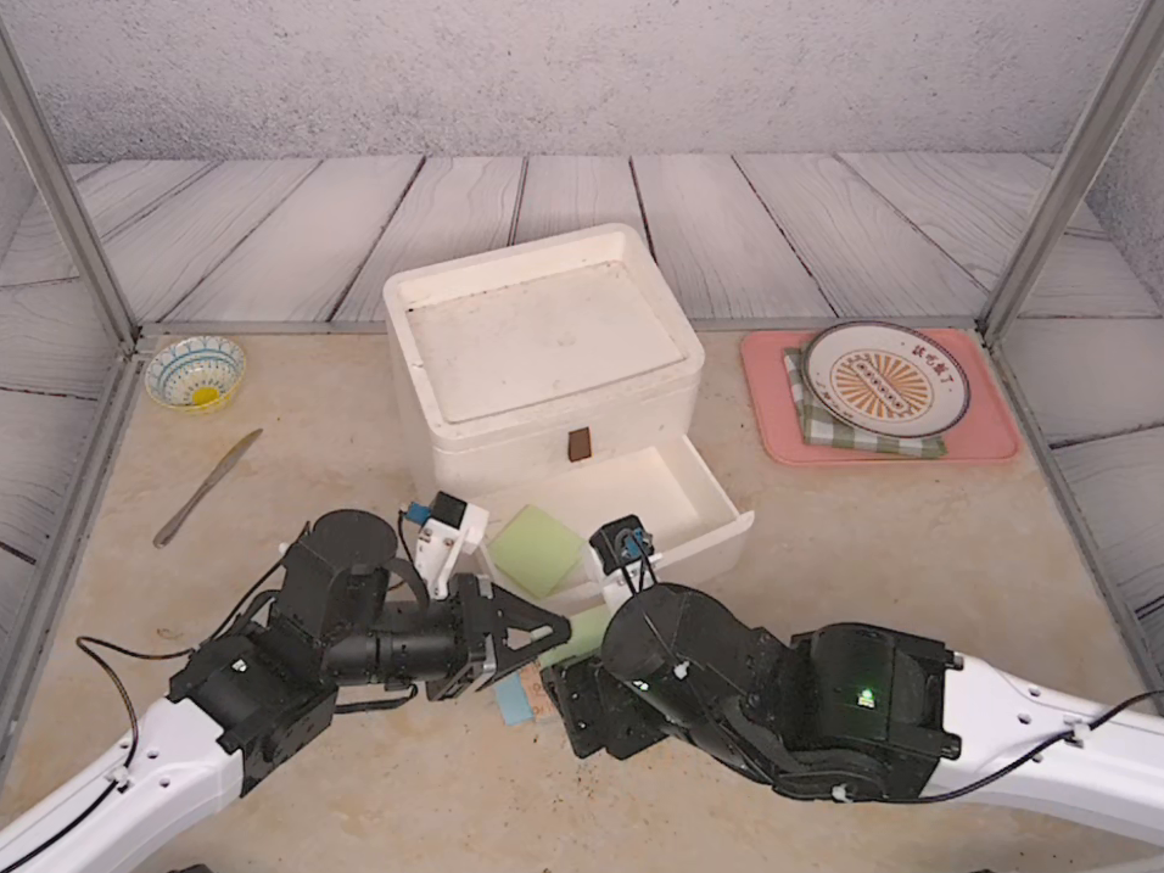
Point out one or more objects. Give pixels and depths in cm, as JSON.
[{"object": "yellow blue patterned bowl", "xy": [192, 374], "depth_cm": 117.0}, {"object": "orange patterned plate", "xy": [893, 379], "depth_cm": 116.0}, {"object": "pink tray", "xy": [986, 431], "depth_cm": 111.2}, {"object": "green checkered cloth", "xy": [818, 427], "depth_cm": 110.4}]
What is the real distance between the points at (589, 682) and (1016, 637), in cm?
58.4
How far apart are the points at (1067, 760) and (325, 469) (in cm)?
81.8
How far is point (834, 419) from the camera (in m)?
1.093
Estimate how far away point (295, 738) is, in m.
0.564
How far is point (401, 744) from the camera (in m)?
0.880
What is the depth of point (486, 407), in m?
0.832
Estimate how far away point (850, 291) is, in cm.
124.8
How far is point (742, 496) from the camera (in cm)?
106.9
